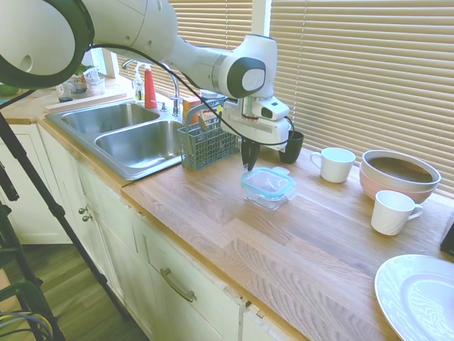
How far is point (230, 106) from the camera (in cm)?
73.9
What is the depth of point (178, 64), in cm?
57.6
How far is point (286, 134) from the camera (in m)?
0.676
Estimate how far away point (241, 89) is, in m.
0.569
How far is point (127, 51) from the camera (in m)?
0.397
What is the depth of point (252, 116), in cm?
69.0
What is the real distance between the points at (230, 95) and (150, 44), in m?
0.227
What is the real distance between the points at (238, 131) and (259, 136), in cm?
7.2
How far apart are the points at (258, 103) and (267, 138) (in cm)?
9.4
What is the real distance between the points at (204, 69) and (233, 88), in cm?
8.5
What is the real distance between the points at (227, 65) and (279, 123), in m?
0.188
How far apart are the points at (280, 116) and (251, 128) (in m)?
0.097
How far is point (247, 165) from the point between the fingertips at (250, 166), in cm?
1.4
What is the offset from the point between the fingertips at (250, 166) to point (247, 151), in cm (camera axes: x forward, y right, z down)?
-3.0, -1.0, -4.1
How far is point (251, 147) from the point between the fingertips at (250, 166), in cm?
7.0
